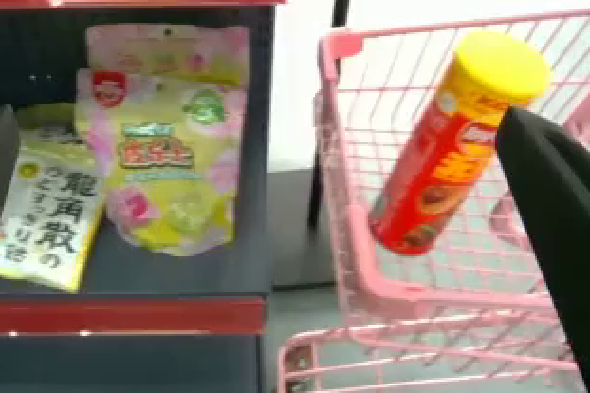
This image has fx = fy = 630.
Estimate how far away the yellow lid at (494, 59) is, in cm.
42.9
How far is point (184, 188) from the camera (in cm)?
63.7
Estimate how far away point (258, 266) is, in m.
0.684
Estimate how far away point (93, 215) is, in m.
0.710
